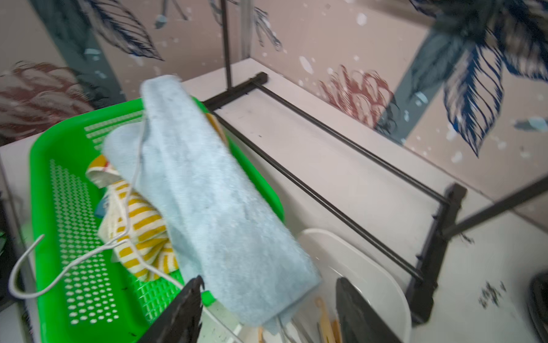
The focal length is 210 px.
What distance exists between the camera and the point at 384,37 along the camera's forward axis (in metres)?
0.506

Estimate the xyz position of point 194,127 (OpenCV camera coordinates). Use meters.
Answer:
(-0.105, -0.054, 0.267)

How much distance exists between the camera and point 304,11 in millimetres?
601

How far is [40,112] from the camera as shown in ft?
1.576

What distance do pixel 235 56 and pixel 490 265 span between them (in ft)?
2.942

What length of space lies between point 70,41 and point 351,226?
71.7 centimetres

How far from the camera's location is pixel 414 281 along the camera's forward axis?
0.331m

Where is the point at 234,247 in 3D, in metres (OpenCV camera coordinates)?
(-0.042, 0.076, 0.220)

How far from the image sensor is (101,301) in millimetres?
242

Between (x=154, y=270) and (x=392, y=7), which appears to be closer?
(x=154, y=270)

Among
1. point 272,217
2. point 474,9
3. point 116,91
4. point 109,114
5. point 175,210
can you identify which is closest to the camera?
point 272,217

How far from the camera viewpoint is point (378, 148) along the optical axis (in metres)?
0.536

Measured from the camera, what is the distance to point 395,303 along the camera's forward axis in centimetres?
27.1

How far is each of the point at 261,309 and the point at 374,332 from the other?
0.529 feet

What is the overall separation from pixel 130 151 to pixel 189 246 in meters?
0.136

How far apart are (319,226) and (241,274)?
20.8 cm

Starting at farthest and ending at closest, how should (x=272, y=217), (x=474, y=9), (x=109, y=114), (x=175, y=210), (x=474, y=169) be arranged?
(x=474, y=169) → (x=474, y=9) → (x=109, y=114) → (x=175, y=210) → (x=272, y=217)

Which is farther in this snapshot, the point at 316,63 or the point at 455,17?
the point at 316,63

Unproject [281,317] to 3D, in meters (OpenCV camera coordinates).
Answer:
(0.008, 0.137, 0.209)

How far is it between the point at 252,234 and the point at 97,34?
607 millimetres

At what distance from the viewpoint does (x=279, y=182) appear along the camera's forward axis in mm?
433

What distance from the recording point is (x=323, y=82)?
26.18 inches
